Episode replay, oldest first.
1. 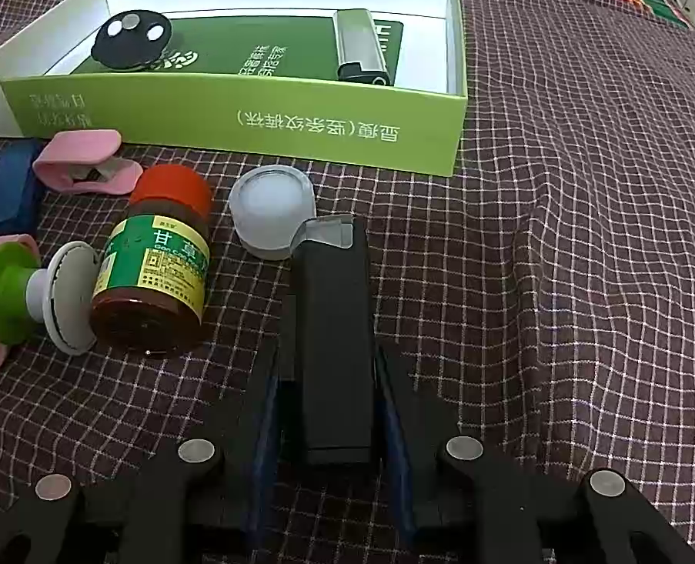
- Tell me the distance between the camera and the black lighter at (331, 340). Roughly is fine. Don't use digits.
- four inches
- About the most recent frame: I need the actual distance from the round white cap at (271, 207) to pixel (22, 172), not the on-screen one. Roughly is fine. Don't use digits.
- four inches
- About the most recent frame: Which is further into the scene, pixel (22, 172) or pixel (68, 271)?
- pixel (22, 172)
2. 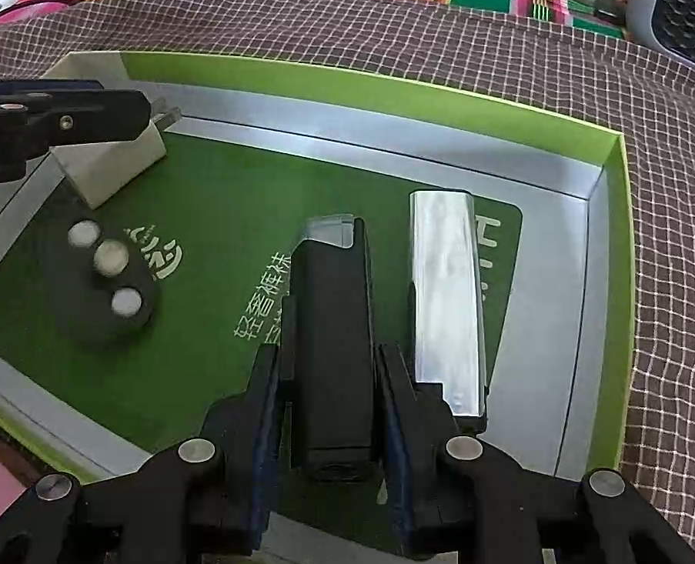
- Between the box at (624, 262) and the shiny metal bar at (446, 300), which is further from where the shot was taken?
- the shiny metal bar
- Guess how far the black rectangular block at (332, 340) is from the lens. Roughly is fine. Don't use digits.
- four inches
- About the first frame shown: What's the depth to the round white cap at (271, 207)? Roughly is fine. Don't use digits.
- six inches
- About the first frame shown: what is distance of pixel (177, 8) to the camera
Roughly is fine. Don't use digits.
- ten inches
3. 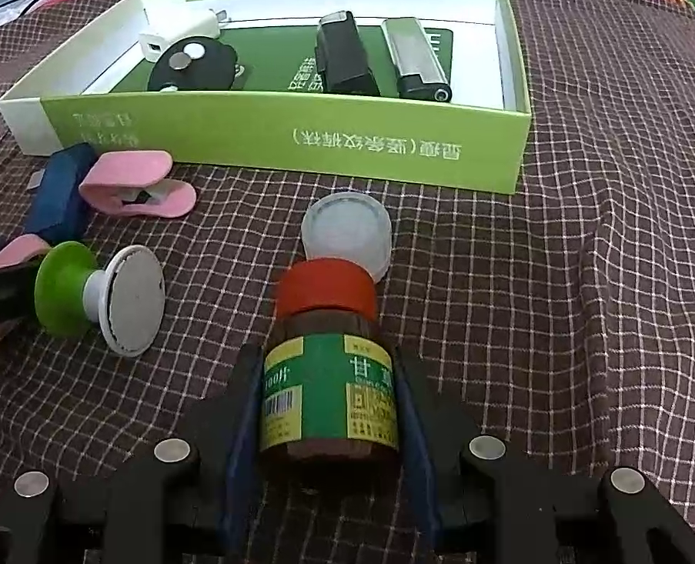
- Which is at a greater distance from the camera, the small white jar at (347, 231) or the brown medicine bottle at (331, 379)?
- the small white jar
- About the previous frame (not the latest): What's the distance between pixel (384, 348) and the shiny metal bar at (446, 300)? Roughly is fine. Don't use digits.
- one inch
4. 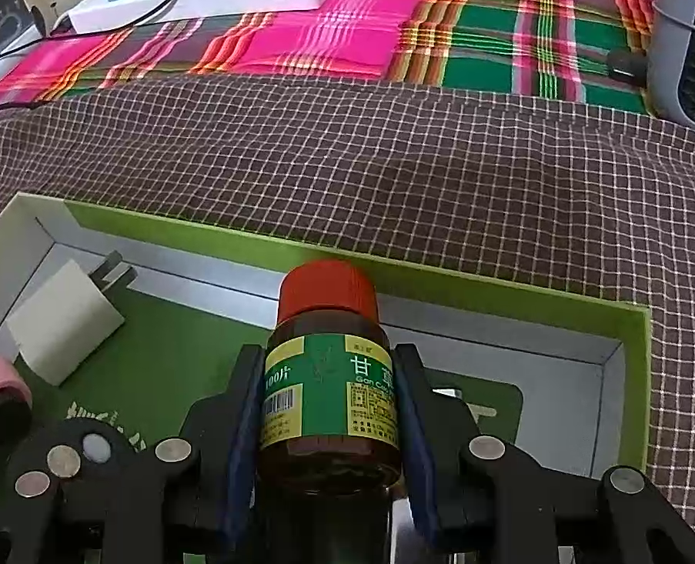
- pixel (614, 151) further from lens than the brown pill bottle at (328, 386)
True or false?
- true
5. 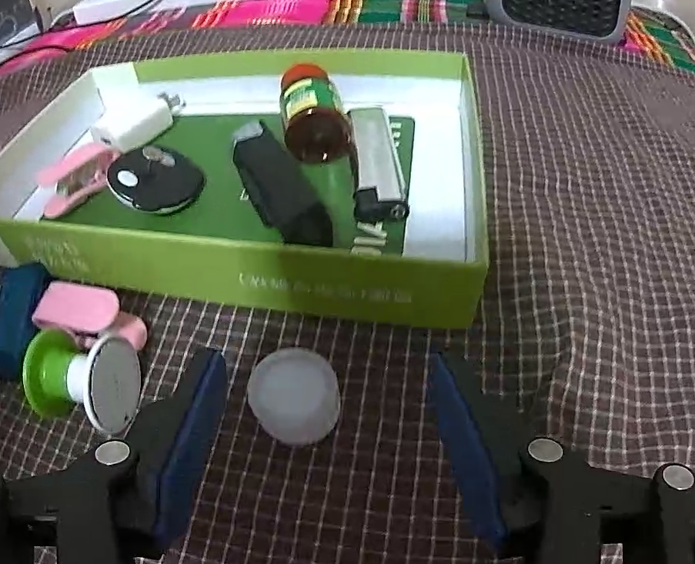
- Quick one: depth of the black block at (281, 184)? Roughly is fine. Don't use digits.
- seven inches
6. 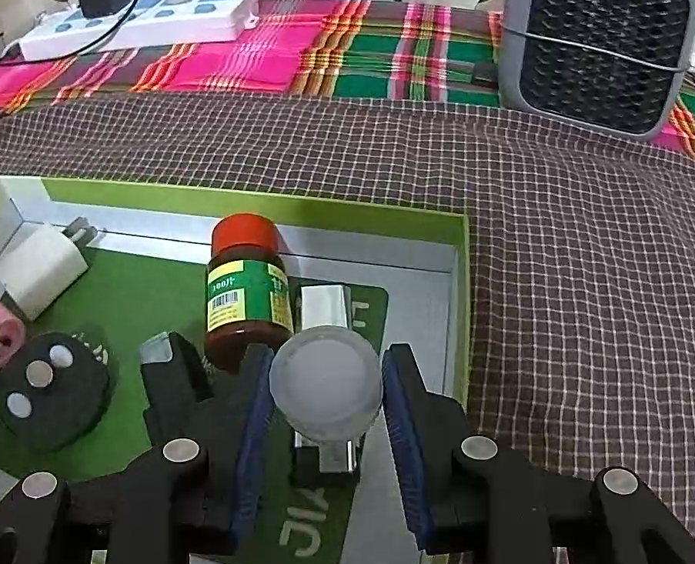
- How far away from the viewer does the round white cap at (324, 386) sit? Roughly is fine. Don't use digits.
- four inches
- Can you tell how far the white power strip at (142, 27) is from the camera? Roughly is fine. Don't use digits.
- fourteen inches
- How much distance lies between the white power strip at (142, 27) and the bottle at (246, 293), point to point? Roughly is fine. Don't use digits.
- thirteen inches
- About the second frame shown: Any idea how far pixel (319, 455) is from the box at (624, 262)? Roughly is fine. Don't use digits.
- four inches
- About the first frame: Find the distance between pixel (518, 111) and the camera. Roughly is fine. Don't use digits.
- eight inches
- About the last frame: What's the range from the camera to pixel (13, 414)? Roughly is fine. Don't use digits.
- five inches
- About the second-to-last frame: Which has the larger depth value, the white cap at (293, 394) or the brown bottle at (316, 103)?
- the brown bottle
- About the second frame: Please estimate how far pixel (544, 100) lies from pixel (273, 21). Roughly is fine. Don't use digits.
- six inches
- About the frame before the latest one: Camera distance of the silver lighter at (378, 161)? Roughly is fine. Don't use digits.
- eight inches
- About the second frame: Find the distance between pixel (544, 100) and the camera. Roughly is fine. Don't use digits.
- eight inches
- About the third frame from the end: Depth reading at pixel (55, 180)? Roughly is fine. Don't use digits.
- nine inches
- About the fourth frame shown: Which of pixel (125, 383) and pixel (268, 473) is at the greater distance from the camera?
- pixel (125, 383)
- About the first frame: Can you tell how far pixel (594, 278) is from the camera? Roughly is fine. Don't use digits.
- six inches
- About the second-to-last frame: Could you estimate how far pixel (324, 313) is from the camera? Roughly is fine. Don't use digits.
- seven inches
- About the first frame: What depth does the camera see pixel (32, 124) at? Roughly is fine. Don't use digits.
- seven inches
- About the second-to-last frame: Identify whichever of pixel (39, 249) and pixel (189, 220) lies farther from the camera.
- pixel (189, 220)
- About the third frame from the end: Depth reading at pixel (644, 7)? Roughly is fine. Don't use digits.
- ten inches
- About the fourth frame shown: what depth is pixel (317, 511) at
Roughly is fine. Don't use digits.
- five inches
